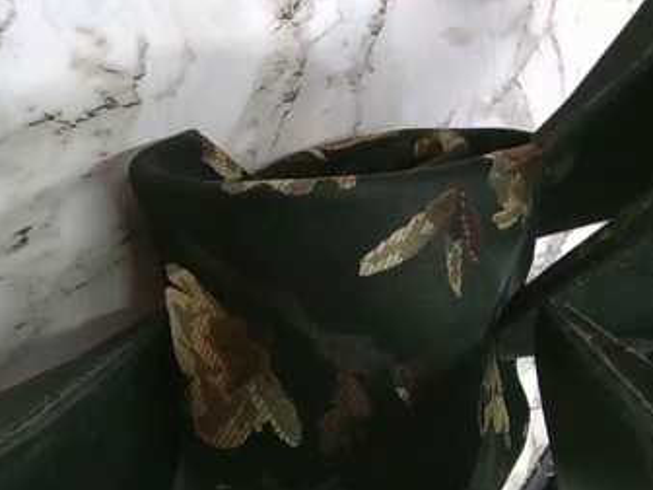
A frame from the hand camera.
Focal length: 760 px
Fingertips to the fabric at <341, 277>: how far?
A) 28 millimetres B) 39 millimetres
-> B)
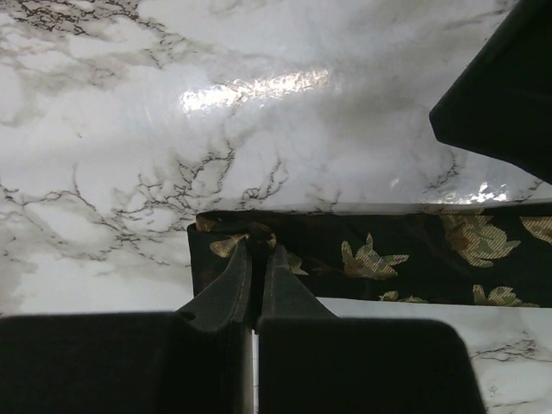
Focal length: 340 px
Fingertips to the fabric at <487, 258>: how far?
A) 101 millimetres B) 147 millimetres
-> A)
